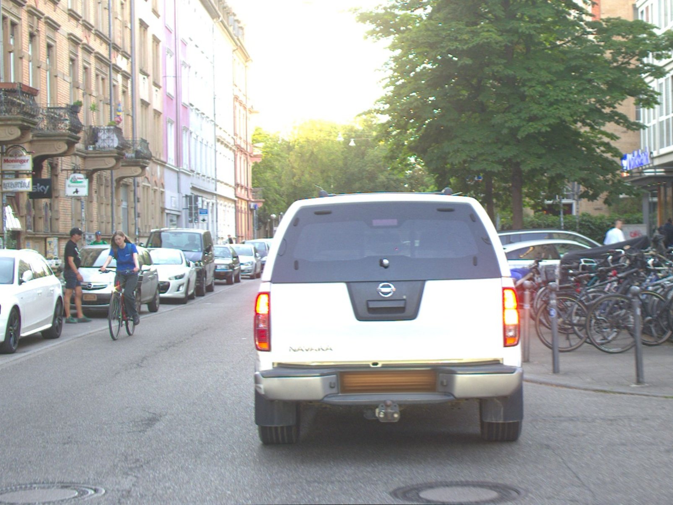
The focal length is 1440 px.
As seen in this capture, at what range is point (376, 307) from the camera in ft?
29.7

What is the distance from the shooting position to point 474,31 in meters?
33.1

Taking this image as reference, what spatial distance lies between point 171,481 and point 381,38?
98.0 feet

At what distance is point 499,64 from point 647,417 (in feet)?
77.0

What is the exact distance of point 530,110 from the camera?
33.9m

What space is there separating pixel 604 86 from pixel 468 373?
84.4 feet

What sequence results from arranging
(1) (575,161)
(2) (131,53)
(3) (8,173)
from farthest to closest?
(2) (131,53) → (3) (8,173) → (1) (575,161)

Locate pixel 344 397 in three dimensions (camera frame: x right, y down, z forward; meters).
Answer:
(0.05, 0.90, 9.04)

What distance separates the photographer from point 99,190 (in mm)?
45458

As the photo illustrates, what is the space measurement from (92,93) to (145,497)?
41.0 meters

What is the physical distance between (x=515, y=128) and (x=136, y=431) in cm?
2385

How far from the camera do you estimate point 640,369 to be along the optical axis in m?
15.7

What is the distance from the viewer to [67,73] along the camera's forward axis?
4475 centimetres

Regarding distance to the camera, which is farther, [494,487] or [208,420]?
[208,420]

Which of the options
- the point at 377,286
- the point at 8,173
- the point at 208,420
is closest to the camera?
the point at 377,286

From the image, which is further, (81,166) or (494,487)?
(81,166)

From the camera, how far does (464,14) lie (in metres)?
34.4

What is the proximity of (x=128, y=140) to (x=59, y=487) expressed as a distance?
135ft

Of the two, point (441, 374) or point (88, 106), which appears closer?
point (441, 374)

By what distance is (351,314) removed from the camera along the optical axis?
9.06 m

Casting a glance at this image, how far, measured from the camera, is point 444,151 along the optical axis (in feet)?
126

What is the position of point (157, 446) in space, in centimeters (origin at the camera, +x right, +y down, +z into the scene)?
(-131, 141, 1061)

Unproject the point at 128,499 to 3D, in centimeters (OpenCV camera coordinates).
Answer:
(-122, 144, 849)
